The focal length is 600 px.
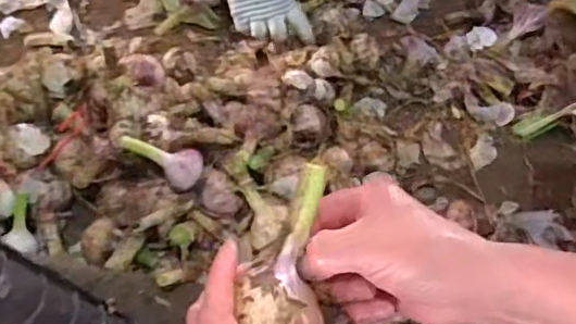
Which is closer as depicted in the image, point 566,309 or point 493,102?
point 566,309

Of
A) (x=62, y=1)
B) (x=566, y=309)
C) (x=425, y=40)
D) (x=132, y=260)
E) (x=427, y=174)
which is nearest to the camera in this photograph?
(x=566, y=309)

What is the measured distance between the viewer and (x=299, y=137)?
2.357 feet

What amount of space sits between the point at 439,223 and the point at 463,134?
0.467 m

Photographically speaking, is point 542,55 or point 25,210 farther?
point 542,55

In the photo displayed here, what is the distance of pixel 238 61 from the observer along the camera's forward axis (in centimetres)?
76.3

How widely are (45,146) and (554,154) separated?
0.622m

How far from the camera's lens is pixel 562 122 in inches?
29.73

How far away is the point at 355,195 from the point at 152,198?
0.373 m

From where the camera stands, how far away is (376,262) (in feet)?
1.027

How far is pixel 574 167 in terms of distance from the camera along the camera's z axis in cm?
71.0

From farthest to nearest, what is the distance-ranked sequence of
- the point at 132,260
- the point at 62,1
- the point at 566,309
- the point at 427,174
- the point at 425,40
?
1. the point at 62,1
2. the point at 425,40
3. the point at 427,174
4. the point at 132,260
5. the point at 566,309

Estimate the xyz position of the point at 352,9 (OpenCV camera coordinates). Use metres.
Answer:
(0.098, -0.231, 0.896)

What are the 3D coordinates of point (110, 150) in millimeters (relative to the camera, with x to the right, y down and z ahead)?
(-196, -14, 690)

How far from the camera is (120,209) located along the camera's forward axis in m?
0.705

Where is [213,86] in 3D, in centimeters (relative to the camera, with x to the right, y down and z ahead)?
(-8.7, -9.0, 71.7)

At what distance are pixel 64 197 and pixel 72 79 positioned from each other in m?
0.140

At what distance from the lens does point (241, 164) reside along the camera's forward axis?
63.6 centimetres

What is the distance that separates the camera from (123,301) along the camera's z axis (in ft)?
2.152

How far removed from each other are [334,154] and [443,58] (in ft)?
0.824

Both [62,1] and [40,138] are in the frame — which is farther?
[62,1]

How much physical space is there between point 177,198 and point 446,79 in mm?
400

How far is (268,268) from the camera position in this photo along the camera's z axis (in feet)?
1.087
